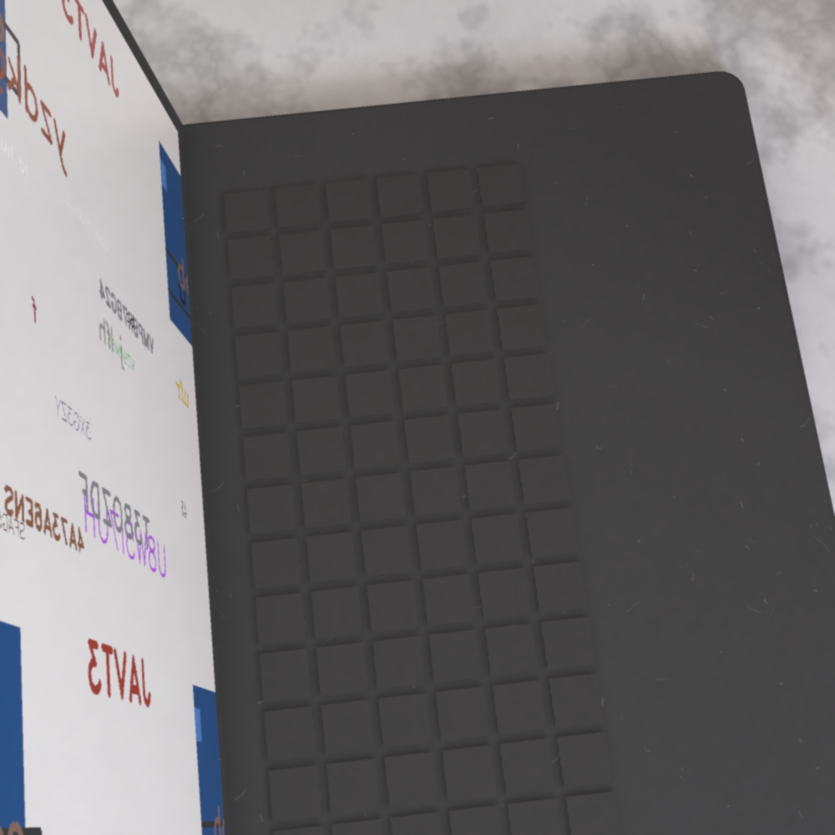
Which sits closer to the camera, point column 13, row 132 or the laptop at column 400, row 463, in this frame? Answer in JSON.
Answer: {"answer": "point column 13, row 132"}
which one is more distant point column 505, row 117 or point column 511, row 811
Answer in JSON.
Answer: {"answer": "point column 505, row 117"}
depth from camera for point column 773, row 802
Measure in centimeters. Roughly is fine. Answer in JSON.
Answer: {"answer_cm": 43}
